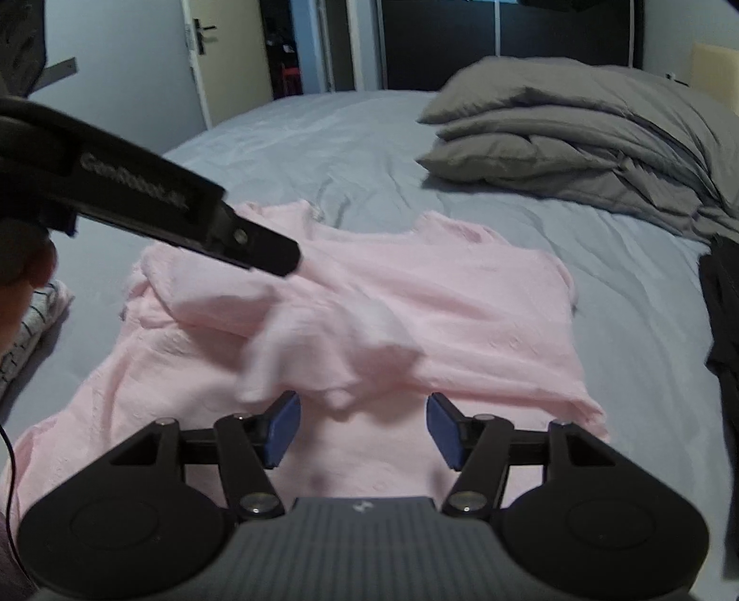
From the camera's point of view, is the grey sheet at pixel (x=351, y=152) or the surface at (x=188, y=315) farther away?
The grey sheet at pixel (x=351, y=152), it's more distant.
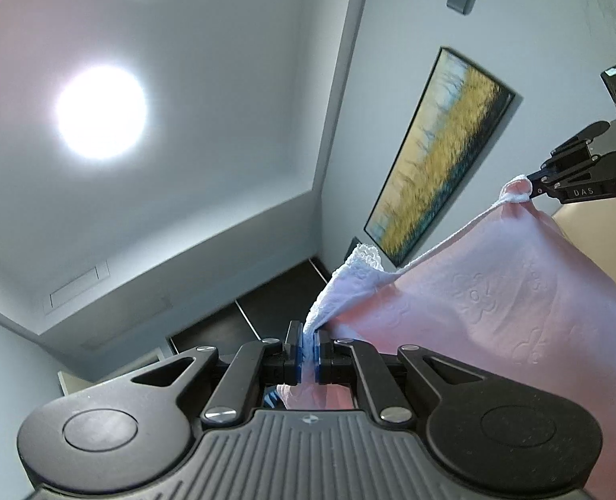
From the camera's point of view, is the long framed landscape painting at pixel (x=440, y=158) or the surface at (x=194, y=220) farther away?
The surface at (x=194, y=220), it's more distant.
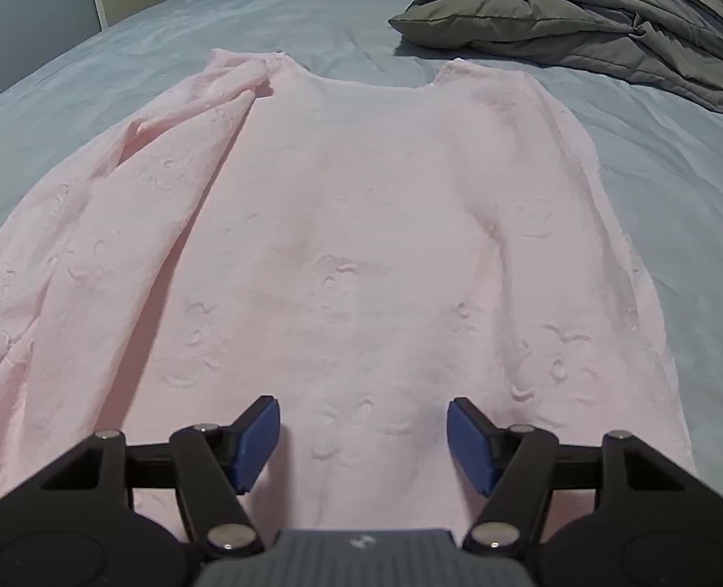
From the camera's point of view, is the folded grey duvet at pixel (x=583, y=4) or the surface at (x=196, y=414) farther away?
The folded grey duvet at pixel (x=583, y=4), it's more distant.
